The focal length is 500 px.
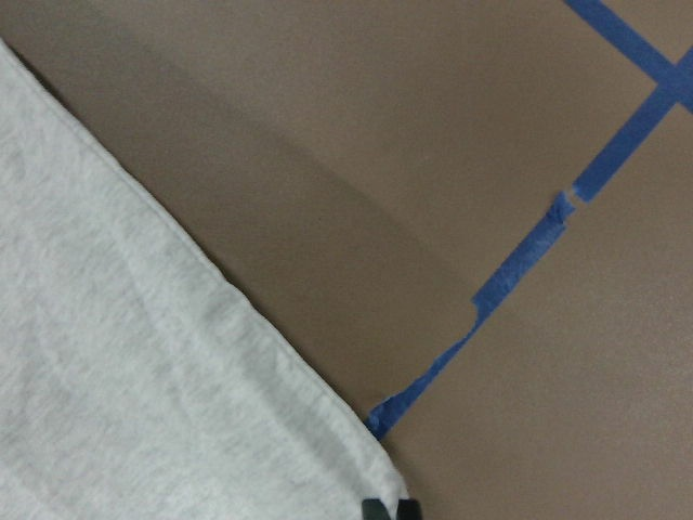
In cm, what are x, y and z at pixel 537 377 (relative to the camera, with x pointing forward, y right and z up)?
(20.3, 7.7, -4.8)

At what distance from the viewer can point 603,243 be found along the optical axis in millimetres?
201

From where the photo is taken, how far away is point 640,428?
0.202 meters

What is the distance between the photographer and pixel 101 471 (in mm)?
206

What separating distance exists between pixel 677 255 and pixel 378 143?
0.128m

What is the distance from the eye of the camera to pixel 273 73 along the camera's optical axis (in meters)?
0.205

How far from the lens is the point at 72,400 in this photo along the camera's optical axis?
20.6 cm

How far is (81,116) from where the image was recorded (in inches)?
8.19

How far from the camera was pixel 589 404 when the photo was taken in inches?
7.97

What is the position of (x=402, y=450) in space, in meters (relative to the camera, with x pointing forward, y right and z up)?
(0.205, 0.022, -0.078)

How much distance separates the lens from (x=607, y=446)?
0.664ft

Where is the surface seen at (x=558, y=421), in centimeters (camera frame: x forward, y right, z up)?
(20.3, 8.5, -6.6)

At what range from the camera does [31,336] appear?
0.206 meters

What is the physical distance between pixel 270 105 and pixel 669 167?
0.163 metres

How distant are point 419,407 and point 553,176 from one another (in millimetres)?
108

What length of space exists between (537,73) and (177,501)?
0.226 m

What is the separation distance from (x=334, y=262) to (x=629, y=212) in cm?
12.1

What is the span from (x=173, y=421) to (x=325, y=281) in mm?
83
